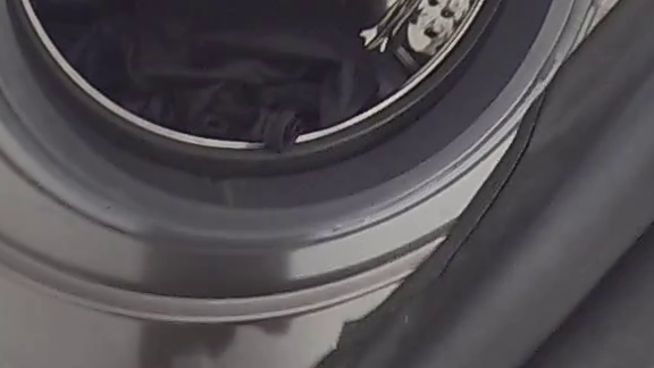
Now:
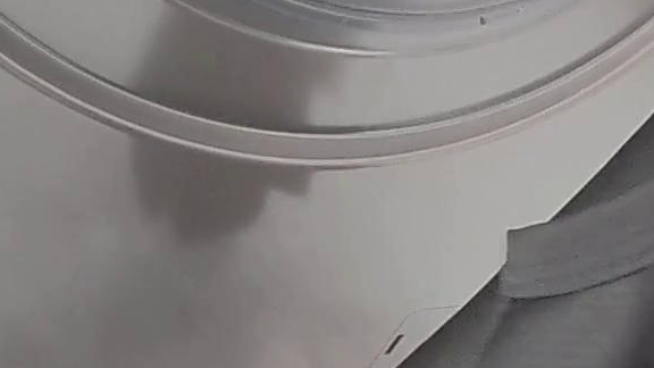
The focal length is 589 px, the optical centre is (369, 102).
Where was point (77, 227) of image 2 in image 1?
[61, 360]
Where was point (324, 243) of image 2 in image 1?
[238, 365]
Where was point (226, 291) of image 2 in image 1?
out of view
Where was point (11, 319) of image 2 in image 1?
out of view
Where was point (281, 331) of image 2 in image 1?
out of view
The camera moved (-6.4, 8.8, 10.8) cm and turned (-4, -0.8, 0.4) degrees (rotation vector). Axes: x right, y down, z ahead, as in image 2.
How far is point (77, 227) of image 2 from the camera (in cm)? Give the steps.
Match in image 1: (61, 360)
Lens distortion: too large to triangulate
Estimated depth ≈ 23.9 cm
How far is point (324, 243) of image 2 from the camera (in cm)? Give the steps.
Match in image 1: (238, 365)
Lens distortion: too large to triangulate
Estimated depth ≈ 30.4 cm
